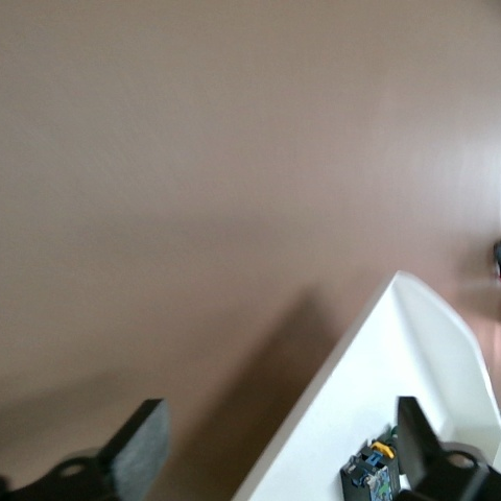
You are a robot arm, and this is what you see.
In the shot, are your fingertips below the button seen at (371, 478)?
No.
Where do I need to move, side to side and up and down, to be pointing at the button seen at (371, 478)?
0.063 m to the right and 0.145 m down in the tool frame.
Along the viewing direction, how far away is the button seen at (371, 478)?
The depth is 0.345 m.
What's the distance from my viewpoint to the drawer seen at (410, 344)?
It's 0.427 m away.
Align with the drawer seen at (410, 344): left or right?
I'm going with right.
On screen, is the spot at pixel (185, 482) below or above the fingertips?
In the image, the spot at pixel (185, 482) is below the fingertips.
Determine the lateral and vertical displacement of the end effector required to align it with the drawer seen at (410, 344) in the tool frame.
In the end effector's frame, pointing the fingers straight at the drawer seen at (410, 344) calls for a shift of 0.117 m to the right and 0.056 m down.
